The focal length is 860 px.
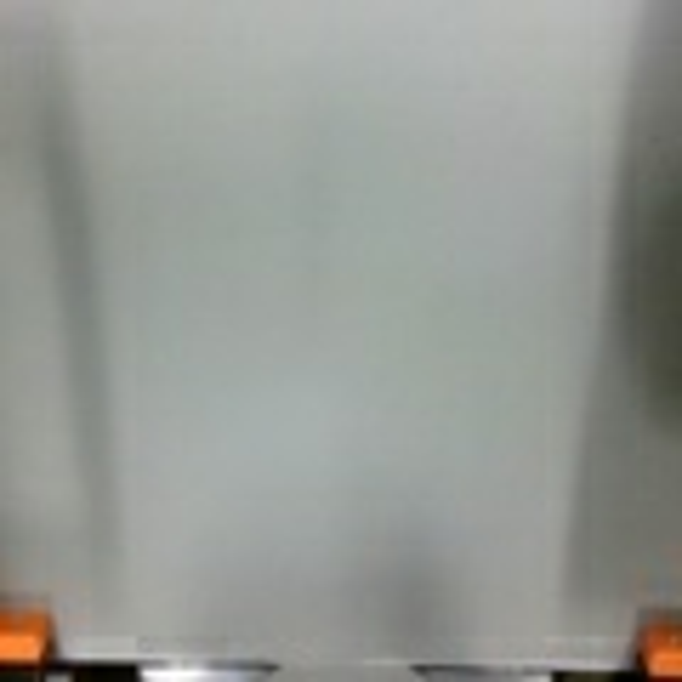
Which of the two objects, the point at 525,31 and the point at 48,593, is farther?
the point at 48,593

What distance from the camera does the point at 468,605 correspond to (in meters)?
0.386

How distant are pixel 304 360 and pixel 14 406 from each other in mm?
117

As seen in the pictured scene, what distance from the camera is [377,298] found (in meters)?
0.328

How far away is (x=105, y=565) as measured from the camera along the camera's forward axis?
1.225 feet

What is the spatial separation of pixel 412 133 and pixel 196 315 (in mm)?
106

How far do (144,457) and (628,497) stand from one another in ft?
0.661

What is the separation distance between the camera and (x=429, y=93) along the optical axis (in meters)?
0.297

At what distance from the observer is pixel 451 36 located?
28.9cm

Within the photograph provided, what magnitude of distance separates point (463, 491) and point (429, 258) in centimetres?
10.3

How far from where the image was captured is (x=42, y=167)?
1.013 feet

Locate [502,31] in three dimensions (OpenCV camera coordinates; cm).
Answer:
(4.5, -11.2, 28.9)

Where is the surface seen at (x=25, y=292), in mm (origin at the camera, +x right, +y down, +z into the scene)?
(-129, -28, 327)

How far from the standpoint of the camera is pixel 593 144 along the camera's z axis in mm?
305

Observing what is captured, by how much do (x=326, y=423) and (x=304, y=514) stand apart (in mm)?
44

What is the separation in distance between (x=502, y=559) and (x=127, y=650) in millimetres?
172

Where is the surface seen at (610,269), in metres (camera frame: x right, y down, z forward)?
(0.091, -0.037, 0.323)

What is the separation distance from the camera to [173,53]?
0.293 m

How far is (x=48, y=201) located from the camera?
31.4 cm
